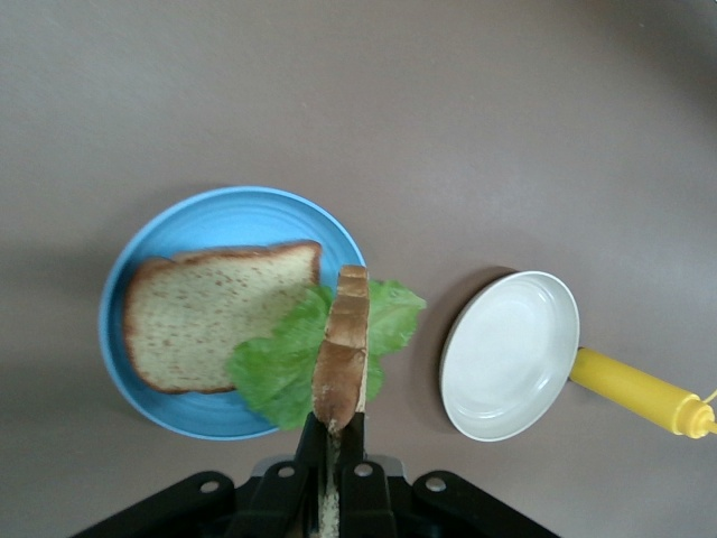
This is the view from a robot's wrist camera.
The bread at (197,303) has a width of 11.3cm.
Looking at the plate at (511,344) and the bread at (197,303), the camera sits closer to the bread.
